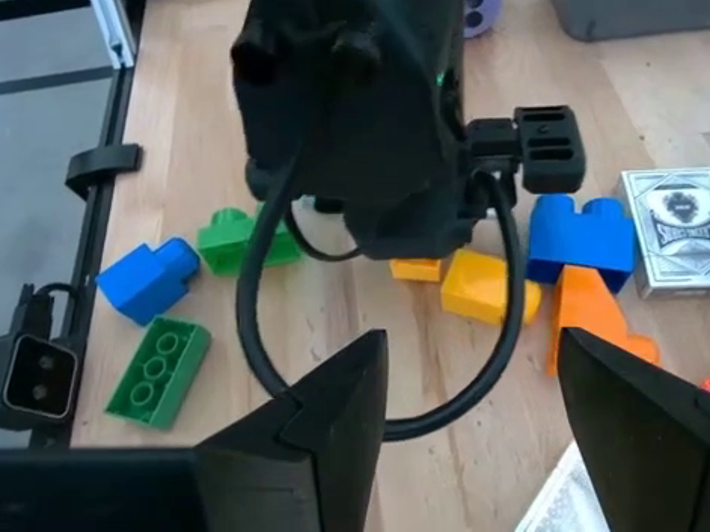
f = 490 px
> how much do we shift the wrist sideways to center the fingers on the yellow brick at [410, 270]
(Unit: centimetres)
Left: 2.0 cm
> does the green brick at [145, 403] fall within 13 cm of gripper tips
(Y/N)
N
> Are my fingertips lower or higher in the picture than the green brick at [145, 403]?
Higher
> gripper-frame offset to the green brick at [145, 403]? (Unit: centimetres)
Left: 17.2 cm, down: 11.9 cm, forward: 13.8 cm
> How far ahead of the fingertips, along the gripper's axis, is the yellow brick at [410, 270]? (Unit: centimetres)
19.9 cm
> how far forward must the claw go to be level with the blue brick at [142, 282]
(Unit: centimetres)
18.9 cm
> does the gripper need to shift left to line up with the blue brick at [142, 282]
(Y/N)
Y
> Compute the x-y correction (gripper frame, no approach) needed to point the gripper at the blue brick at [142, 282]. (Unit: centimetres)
Left: 19.1 cm, down: 6.5 cm
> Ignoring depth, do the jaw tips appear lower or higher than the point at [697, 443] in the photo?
Higher
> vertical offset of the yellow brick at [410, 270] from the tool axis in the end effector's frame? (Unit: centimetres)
Down: 6.0 cm
